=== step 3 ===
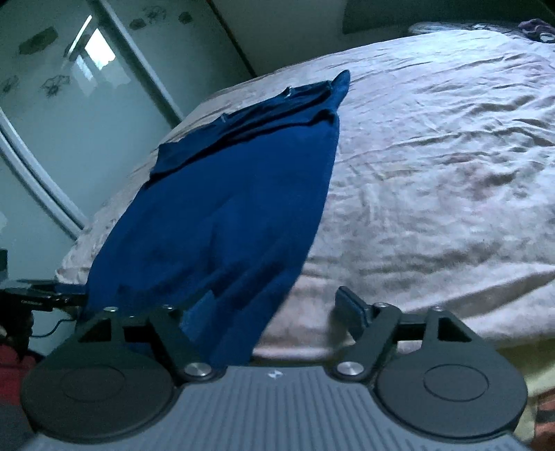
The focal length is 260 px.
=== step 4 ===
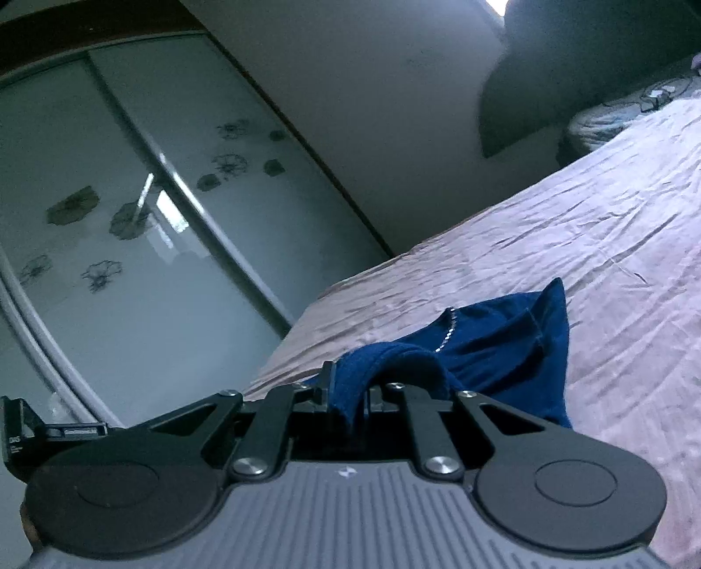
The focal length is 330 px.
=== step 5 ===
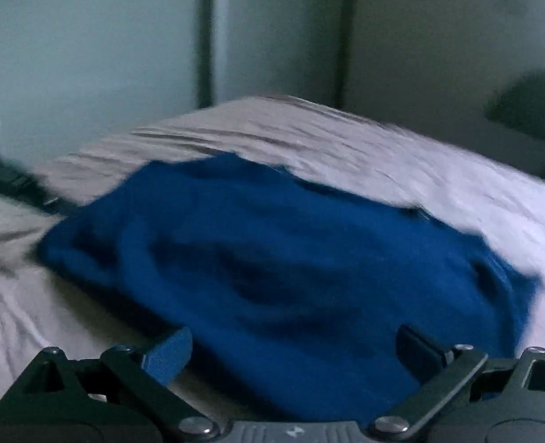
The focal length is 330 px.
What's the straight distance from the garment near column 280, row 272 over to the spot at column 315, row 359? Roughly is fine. About 7 centimetres
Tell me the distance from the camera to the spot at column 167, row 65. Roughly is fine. About 93 centimetres
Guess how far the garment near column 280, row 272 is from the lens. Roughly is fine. About 24 centimetres
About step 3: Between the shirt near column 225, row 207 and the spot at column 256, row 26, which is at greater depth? The spot at column 256, row 26
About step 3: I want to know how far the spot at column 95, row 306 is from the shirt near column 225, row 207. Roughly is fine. About 22 centimetres
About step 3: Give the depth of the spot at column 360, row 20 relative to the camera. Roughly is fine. About 111 centimetres
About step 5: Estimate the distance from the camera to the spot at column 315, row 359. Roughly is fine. About 19 centimetres
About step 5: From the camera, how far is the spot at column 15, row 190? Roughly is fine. About 37 centimetres
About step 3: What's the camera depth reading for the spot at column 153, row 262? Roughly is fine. About 27 centimetres
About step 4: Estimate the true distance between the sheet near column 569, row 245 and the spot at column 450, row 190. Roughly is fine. About 125 centimetres
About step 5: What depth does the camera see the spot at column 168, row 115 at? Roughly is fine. About 102 centimetres
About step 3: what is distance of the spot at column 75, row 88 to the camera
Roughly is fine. About 73 centimetres
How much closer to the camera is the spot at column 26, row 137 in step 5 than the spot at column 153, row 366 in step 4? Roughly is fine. 18 centimetres
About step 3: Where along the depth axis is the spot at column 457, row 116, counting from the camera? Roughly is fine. About 21 centimetres
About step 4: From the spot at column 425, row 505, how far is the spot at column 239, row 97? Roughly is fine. About 191 centimetres
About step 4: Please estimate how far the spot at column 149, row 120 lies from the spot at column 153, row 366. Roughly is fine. About 102 centimetres
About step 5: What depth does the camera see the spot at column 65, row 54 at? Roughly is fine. About 66 centimetres
